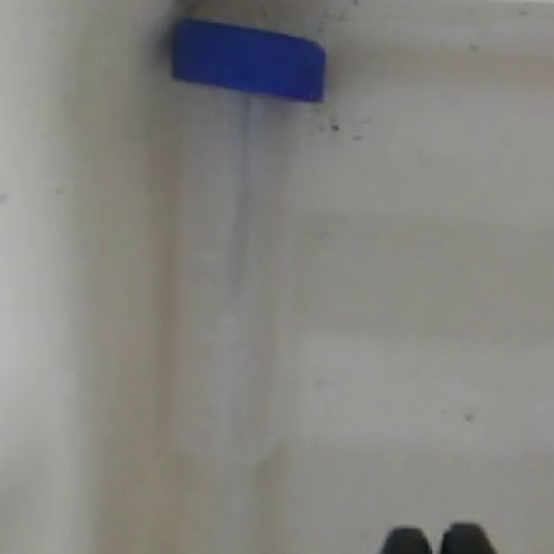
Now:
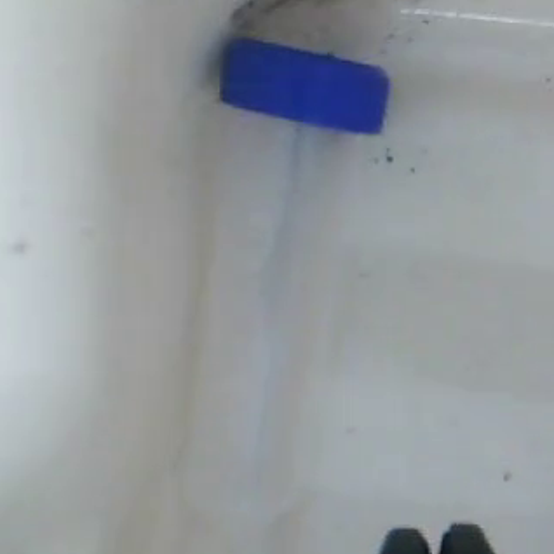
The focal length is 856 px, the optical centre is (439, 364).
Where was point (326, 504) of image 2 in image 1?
[298, 455]
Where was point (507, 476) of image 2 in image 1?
[464, 417]
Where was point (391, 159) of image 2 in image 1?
[336, 128]
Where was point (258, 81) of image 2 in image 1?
[207, 57]
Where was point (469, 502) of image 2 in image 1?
[436, 444]
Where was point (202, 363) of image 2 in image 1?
[174, 329]
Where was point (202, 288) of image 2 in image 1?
[169, 258]
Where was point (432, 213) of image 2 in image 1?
[376, 176]
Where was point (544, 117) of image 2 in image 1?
[471, 82]
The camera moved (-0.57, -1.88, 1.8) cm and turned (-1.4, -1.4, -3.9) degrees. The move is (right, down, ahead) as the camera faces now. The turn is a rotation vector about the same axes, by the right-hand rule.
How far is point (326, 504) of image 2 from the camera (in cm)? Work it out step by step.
In image 1: (298, 455)
Lens distortion: small
Without the rotation = (298, 455) rotated by (1.4, 1.4, 3.9) degrees = (315, 425)
Shift in y = 425 - 504 = -79 px
Pixels from centre = 425 - 364 = 61 px
Depth = (focal length * move down - pixels from centre * move ahead) / shift = (856 * (-1.88) - 61 * 1.8) / (-79) = (-1609.28 - 109.8) / (-79) = -1719.08 / (-79) = 21.8 cm
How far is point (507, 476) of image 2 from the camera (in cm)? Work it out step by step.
In image 1: (464, 417)
Lens distortion: small
Without the rotation = (464, 417) rotated by (1.4, 1.4, 3.9) degrees = (482, 398)
Shift in y = 398 - 476 = -78 px
Pixels from centre = 398 - 364 = 34 px
Depth = (focal length * move down - pixels from centre * move ahead) / shift = (856 * (-1.88) - 34 * 1.8) / (-78) = (-1609.28 - 61.2) / (-78) = -1670.48 / (-78) = 21.4 cm
